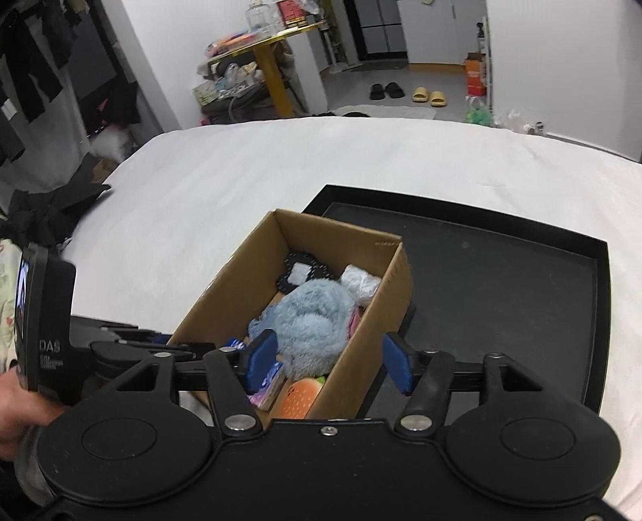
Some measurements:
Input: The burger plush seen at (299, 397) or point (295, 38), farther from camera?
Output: Point (295, 38).
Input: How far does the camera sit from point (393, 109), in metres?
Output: 1.675 metres.
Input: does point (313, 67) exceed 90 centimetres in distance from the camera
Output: Yes.
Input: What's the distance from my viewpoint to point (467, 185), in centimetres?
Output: 43.5 centimetres.
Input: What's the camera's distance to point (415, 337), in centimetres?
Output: 29.4 centimetres.
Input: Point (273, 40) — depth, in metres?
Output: 0.790 metres.
